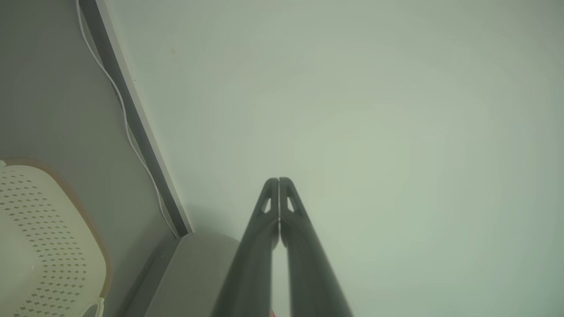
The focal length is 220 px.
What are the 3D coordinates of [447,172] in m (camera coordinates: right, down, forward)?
(0.552, 0.019, 0.709)

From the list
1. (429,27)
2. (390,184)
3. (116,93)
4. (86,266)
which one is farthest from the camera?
(390,184)

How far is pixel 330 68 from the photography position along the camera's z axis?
56.4 cm

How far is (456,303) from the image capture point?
1090mm

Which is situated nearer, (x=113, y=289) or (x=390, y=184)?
(x=113, y=289)

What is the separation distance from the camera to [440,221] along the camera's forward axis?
2.662 ft

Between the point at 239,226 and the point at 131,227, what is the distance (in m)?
0.380

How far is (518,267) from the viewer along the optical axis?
92.3cm

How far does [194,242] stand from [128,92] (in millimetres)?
516

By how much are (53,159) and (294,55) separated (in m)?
0.605

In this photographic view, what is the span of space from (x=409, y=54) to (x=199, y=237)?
0.845 meters

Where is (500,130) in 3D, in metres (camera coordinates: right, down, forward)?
(0.659, -0.113, 0.623)

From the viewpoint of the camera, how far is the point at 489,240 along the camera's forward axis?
2.789 ft

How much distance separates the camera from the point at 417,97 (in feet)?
1.933

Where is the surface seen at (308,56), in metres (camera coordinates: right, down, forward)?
(0.064, -0.287, 0.554)

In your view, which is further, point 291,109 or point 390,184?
point 390,184

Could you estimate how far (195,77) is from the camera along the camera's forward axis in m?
0.594

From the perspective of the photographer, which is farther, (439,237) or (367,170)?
(439,237)

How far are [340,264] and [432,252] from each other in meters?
0.394

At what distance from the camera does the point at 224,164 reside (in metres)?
0.737

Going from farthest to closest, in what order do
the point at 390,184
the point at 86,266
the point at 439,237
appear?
1. the point at 439,237
2. the point at 390,184
3. the point at 86,266

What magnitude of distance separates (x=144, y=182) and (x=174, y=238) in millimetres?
296

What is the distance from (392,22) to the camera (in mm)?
501
